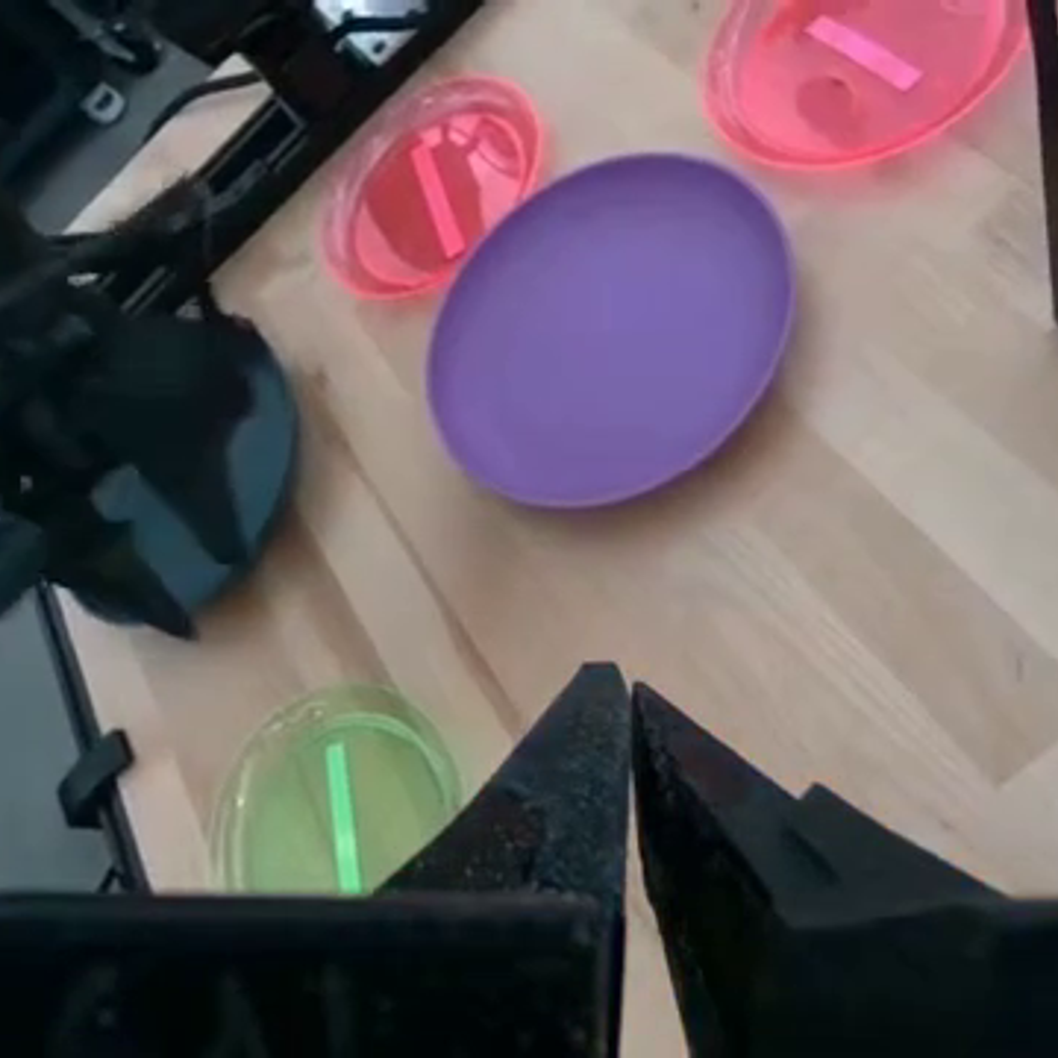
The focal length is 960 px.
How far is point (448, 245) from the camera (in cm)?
56.6
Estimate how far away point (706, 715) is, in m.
0.406
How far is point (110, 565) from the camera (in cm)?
36.6
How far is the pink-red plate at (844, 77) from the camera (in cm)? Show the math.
Actual size ≈ 14.5 cm
Edges: (706, 83), (997, 83)
Size in pixels = 997 - 706 = 291 px
Distance = focal length × actual size / size in pixels = 960 × 14.5 / 291 = 47.8 cm
